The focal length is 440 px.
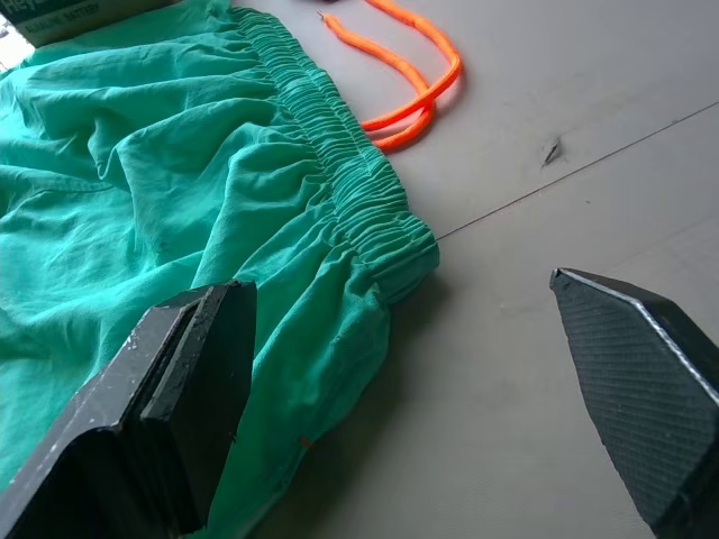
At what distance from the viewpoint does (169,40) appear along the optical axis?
22.3cm

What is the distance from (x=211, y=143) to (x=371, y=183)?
70 millimetres

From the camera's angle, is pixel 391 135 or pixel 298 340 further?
pixel 391 135

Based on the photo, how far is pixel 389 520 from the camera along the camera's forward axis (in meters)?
0.117

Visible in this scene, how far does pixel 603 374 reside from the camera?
0.265ft

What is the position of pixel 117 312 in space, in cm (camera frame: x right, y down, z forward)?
(-7.1, 1.3, 12.9)

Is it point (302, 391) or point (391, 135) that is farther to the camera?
point (391, 135)

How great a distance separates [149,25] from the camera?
0.246 m

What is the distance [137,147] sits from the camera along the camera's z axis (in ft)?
0.560

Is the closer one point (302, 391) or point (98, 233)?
point (302, 391)

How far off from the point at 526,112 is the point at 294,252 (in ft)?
0.401

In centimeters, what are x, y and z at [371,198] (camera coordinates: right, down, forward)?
(0.4, -2.4, 14.9)

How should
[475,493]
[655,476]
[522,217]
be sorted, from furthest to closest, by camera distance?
[522,217] > [475,493] > [655,476]

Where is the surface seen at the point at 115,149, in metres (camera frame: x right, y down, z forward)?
(-0.101, -0.049, 0.181)

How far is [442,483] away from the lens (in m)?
0.120

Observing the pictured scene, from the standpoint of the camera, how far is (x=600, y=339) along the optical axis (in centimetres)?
8.2

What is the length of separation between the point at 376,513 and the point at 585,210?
124 millimetres

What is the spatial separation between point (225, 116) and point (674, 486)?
178 millimetres

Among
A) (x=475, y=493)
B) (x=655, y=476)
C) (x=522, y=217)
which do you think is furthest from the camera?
(x=522, y=217)

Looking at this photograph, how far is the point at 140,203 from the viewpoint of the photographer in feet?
0.522

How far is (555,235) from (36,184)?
0.710 ft

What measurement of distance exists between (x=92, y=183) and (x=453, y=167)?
0.512 ft

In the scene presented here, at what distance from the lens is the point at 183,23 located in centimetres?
24.0
